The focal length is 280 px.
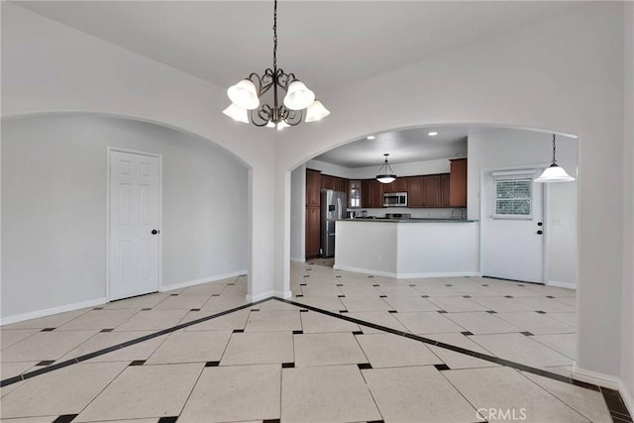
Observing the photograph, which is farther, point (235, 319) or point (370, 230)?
point (370, 230)

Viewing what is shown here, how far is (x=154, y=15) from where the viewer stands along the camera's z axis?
94.4 inches

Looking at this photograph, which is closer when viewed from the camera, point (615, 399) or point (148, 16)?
point (615, 399)

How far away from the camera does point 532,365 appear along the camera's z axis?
2.38 meters

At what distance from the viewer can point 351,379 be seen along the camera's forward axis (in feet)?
7.09

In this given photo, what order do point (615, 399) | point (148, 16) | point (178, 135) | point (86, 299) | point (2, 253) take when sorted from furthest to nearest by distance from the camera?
point (178, 135)
point (86, 299)
point (2, 253)
point (148, 16)
point (615, 399)

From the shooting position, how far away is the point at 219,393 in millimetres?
1993

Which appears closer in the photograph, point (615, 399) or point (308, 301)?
point (615, 399)

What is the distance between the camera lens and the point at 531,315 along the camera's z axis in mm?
3521

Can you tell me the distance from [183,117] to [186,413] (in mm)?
3017

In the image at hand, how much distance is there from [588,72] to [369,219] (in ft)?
13.8

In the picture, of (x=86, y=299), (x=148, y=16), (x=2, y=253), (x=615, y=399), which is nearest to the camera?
(x=615, y=399)

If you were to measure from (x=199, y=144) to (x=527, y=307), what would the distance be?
5750mm

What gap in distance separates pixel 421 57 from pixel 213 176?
3942 mm

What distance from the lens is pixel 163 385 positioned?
208 centimetres

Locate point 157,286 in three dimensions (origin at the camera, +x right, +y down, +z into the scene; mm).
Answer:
(-2594, 1220, 4477)

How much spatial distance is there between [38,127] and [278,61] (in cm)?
300

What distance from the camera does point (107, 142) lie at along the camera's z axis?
3.91 meters

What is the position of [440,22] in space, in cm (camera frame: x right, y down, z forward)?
(111, -170, 248)

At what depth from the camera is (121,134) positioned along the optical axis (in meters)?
4.04

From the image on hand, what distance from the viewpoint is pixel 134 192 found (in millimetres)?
4215

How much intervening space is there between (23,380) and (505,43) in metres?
4.99

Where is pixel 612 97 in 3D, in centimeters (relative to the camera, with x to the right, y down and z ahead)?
(227, -87, 212)
